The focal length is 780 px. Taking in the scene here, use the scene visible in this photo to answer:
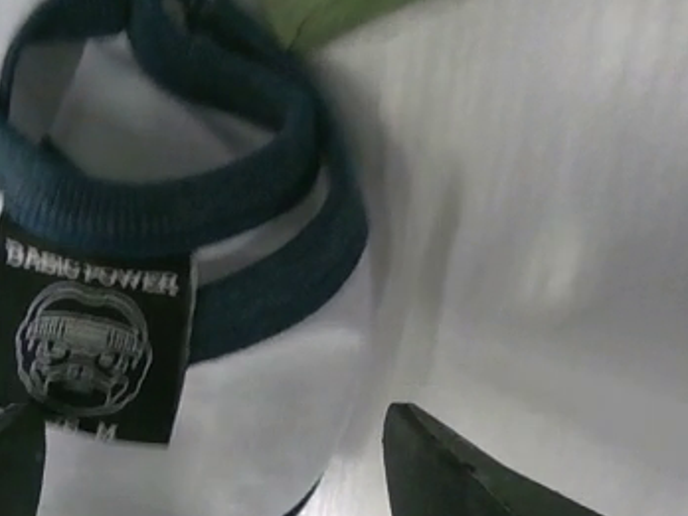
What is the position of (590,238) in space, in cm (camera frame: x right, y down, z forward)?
(4.4, -0.3, 14.7)

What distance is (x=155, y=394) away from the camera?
0.143 metres

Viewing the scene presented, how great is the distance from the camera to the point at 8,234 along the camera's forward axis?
0.136 meters

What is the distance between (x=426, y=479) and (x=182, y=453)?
57mm

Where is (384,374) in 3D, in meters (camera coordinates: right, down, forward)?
(0.009, 0.026, 0.175)

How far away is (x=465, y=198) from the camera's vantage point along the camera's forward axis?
6.16 inches

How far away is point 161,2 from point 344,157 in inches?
2.01

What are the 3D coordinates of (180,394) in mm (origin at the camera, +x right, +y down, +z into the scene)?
(-31, 26, 145)

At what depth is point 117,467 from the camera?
0.153 metres

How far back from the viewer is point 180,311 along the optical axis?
0.460 ft

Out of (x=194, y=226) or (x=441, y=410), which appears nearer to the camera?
(x=194, y=226)

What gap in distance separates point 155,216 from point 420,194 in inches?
2.16

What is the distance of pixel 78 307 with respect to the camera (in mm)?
138

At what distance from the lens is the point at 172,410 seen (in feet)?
0.474

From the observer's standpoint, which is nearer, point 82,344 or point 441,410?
point 82,344

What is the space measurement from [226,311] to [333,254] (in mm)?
23

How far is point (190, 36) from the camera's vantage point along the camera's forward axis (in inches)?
6.43

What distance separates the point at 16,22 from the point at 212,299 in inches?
2.56

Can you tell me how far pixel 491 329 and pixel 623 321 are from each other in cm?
2.5

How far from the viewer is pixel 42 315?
0.139 m
